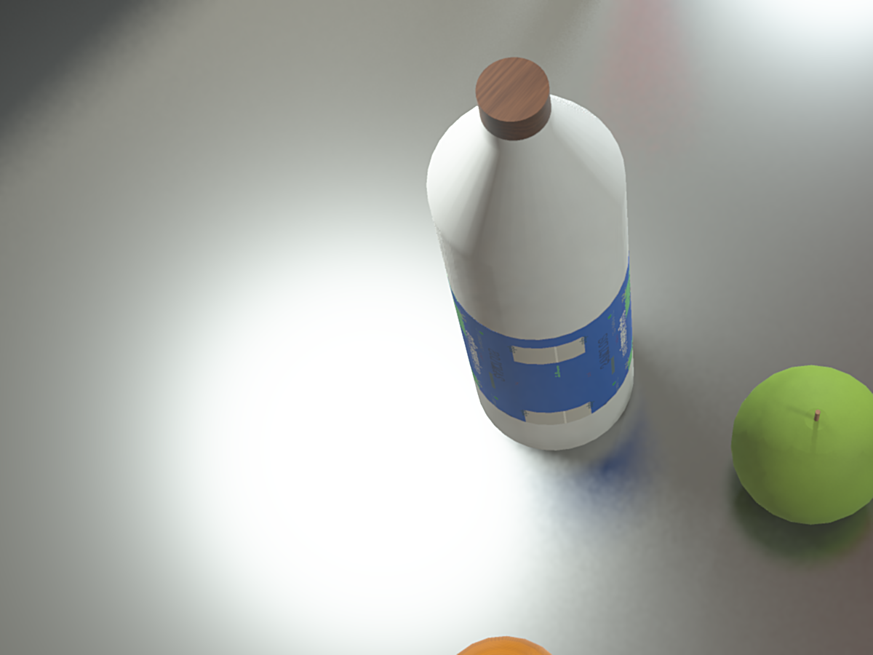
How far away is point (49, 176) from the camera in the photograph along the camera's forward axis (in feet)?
3.704

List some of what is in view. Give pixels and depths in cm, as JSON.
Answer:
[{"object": "bottle", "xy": [537, 257], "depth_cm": 80.8}]

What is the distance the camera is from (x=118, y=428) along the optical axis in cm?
105.8

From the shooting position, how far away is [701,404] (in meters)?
1.025

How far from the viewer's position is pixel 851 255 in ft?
3.446

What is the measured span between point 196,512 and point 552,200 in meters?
0.339

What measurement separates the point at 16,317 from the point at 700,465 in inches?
15.88

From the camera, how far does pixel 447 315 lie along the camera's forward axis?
3.489 ft

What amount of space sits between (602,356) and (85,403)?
315 millimetres

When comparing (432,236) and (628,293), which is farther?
(432,236)

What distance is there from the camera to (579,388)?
0.948 metres

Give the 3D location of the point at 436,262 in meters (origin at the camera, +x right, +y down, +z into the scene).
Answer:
(0.000, -0.037, 1.077)

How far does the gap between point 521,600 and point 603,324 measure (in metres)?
0.178

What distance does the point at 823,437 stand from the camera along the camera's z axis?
932 millimetres

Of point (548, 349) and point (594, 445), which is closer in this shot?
point (548, 349)

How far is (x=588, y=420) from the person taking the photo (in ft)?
3.261

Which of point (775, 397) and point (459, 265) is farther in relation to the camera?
point (775, 397)

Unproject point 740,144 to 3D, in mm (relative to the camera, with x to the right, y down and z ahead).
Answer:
(176, -106, 1086)
